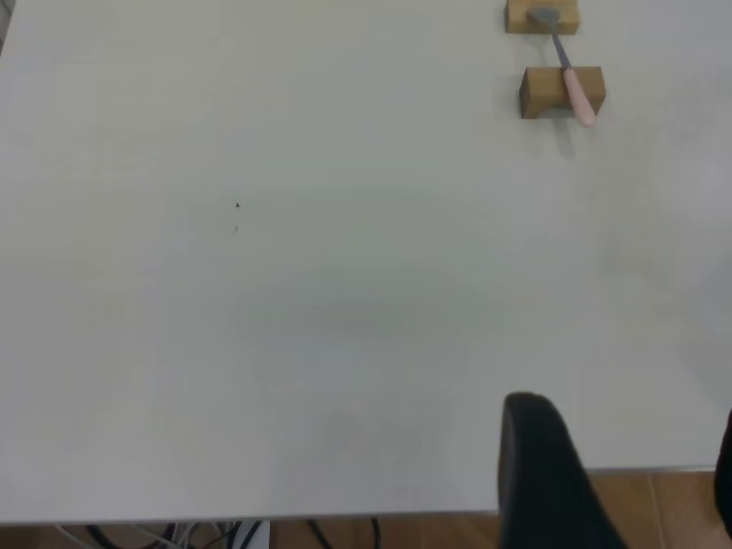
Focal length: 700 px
In this image, the depth of the spoon at (578, 96) is roughly 53.7 centimetres.
In this image, the depth of the spot at (381, 181) is roughly 55.0 centimetres.
In this image, the depth of the spot at (663, 237) is roughly 52.8 centimetres.
In this image, the depth of the spot at (684, 419) is roughly 47.0 centimetres.
In this image, the depth of the spot at (108, 108) is roughly 58.0 centimetres.
In this image, the depth of the spot at (149, 183) is roughly 54.9 centimetres.
